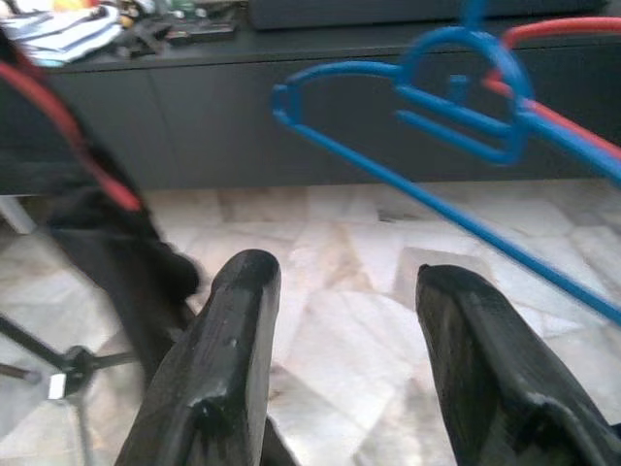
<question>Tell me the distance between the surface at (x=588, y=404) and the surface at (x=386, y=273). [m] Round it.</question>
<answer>1.05</answer>
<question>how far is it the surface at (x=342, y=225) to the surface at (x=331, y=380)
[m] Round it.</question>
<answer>0.52</answer>
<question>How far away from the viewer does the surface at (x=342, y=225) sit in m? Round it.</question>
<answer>1.26</answer>
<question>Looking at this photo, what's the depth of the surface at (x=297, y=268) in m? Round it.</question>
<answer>1.13</answer>
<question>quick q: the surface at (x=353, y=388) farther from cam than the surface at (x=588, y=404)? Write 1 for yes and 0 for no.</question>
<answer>1</answer>
